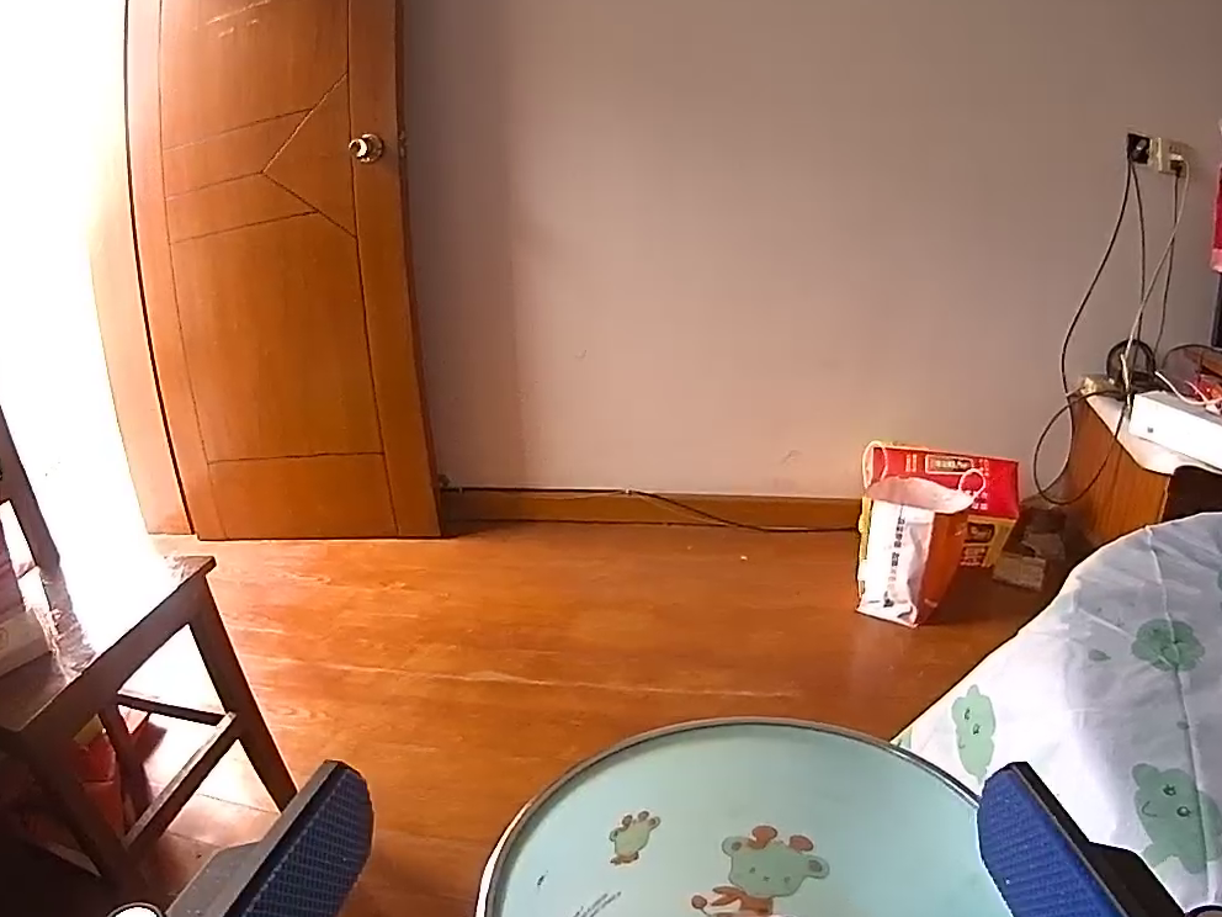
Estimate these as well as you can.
**Using clock directions with 12 straight ahead, is the paper bag @ (x=915, y=524) nearer 9 o'clock or 3 o'clock for someone behind the camera facing the same way?**
3 o'clock

**Is a leftward sweep from the image centre the one that risks meeting the paper bag @ (x=915, y=524)?**
no

